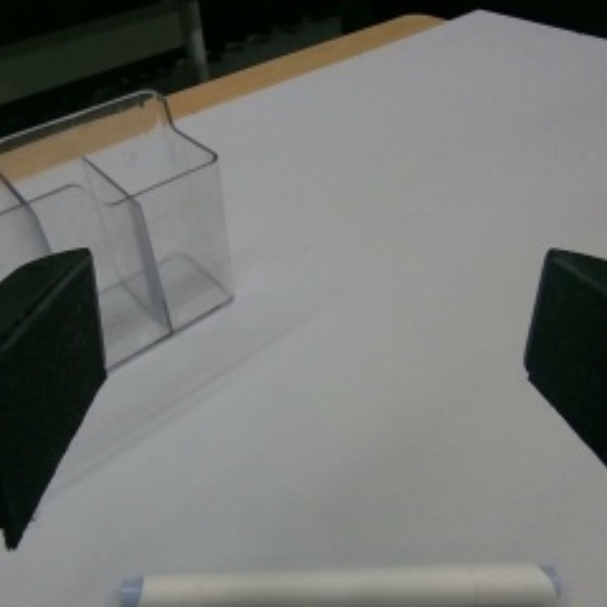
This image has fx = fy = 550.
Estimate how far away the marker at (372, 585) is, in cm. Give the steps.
Physical size ~ 14.6 cm
Edge pixels: (127, 585), (555, 585)
Size in the image = 555 - 127 = 428 px
Distance = focal length * physical size / size in the image = 550 * 14.6 / 428 = 18.8 cm
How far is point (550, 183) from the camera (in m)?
0.379
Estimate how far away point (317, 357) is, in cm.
27.8
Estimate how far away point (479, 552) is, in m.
0.202
